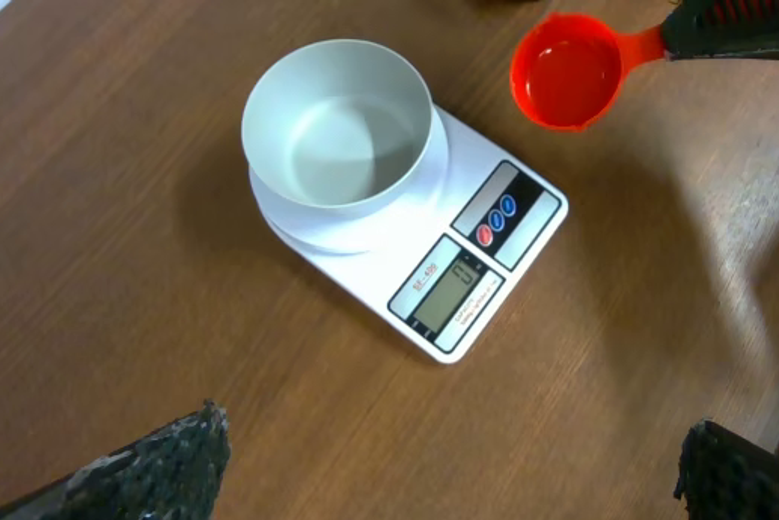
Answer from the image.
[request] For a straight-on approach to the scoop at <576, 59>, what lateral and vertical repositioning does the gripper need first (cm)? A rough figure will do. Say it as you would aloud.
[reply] right by six centimetres, up by six centimetres
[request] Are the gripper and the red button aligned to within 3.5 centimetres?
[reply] nope
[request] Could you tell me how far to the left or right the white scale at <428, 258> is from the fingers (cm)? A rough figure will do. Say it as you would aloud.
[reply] left by two centimetres
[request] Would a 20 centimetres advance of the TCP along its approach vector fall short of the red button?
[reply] yep
